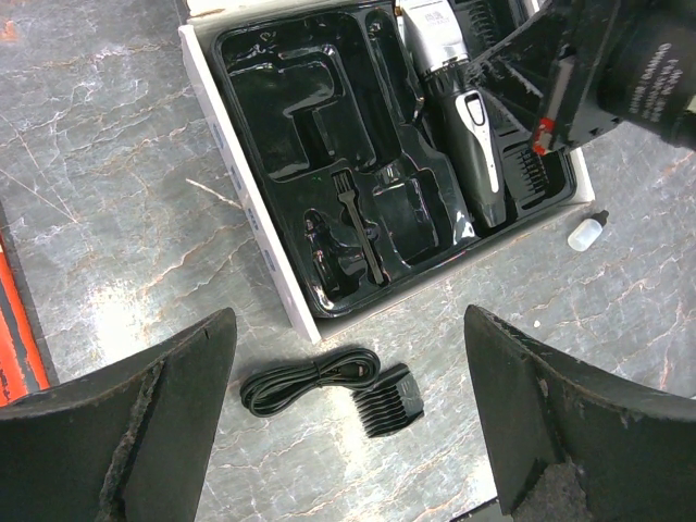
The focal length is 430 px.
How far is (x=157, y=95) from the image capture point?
0.292 meters

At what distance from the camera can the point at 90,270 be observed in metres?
0.278

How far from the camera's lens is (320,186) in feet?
0.921

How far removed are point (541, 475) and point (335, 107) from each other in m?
0.291

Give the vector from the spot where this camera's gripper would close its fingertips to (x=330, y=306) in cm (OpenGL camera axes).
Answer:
(-1.4, -1.0, -13.1)

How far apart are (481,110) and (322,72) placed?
122 mm

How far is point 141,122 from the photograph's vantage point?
289 mm

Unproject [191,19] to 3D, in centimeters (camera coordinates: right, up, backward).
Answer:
(-9.3, 14.0, -24.2)

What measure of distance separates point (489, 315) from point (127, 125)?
0.893ft

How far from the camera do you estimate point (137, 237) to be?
28.9 cm

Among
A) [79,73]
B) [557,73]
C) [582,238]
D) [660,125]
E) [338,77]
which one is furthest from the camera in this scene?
[582,238]

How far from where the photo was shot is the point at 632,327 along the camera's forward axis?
47.3 cm

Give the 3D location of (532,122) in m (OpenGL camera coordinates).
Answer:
(0.105, 0.083, -0.250)

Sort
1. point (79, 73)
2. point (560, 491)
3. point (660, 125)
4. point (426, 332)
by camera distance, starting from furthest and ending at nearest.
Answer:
1. point (426, 332)
2. point (79, 73)
3. point (660, 125)
4. point (560, 491)

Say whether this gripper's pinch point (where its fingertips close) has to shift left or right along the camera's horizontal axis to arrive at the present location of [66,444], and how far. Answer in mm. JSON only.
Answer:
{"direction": "left", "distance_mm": 40}

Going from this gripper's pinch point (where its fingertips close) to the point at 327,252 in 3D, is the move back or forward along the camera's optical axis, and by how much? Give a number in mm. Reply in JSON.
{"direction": "forward", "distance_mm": 133}

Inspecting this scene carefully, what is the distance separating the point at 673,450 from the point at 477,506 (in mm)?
406

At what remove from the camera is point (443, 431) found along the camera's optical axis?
38.0 centimetres

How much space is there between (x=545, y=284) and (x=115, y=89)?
0.402 metres

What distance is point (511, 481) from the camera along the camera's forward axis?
0.343 feet

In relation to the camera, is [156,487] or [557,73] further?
[557,73]

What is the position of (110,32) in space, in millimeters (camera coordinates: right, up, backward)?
(-163, 154, -281)

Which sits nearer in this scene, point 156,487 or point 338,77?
point 156,487

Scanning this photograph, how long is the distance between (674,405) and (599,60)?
0.581ft

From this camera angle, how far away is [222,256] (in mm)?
309

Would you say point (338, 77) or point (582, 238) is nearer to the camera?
point (338, 77)

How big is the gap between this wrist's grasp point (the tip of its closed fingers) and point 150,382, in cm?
7.5
